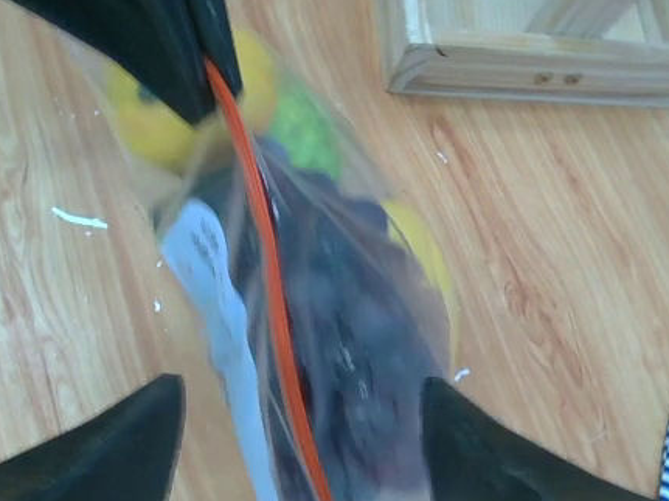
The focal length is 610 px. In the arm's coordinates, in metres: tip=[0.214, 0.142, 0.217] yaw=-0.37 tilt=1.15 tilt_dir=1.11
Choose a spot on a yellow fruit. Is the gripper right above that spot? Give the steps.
Yellow fruit: at (152, 131)
Spot straight below the gripper: (238, 441)
Error right in the image ≈ -0.044 m
Error up in the image ≈ 0.092 m
Image right, in the arm's axes = (cos(yaw), sin(yaw)) = (cos(-0.37), sin(-0.37)) = (0.932, -0.362)
Image up, in the arm's axes = (-sin(yaw), cos(yaw)) = (0.362, 0.932)
Move = error right * image right + error up * image up = -0.044 * (0.932, -0.362) + 0.092 * (0.362, 0.932) = (-0.008, 0.102) m
Goal = tip + move = (0.214, 0.142) + (-0.008, 0.102) = (0.206, 0.244) m
Distance to move = sqrt((-0.008)^2 + 0.102^2) = 0.102 m
Lined up (within 0.02 m)? 0.102 >= 0.02, so no
